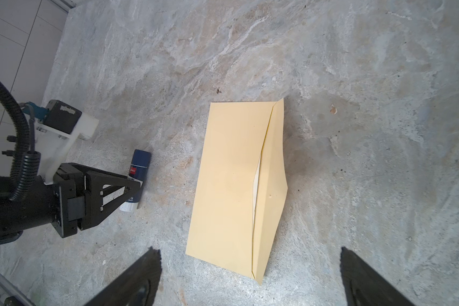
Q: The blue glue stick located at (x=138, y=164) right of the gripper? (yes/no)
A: no
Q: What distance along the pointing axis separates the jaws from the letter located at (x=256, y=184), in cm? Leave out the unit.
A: 14.2
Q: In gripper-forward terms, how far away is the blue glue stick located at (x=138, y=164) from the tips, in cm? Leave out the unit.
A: 20.8
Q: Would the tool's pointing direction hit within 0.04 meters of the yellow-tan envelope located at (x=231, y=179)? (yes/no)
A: no
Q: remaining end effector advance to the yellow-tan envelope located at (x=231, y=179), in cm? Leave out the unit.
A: 15.7
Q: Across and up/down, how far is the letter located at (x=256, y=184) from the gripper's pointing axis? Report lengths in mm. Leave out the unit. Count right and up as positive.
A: (13, -54)
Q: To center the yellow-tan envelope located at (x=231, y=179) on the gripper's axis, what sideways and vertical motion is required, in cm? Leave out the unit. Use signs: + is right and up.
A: (-2.1, -5.6)
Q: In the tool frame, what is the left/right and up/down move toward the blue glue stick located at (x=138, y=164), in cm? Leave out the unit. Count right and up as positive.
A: (-18.2, -5.9)
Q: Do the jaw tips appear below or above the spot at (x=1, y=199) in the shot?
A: below
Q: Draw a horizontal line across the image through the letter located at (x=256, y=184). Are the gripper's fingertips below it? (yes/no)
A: yes
